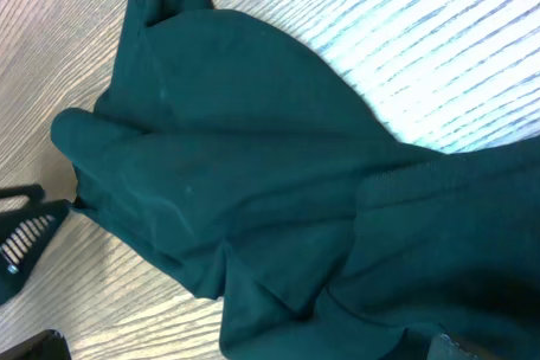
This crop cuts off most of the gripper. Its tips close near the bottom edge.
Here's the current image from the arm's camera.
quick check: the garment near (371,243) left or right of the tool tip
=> right
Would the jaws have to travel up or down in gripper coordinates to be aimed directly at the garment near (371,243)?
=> down
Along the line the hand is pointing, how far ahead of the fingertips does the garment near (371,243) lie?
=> roughly 12.0 centimeters
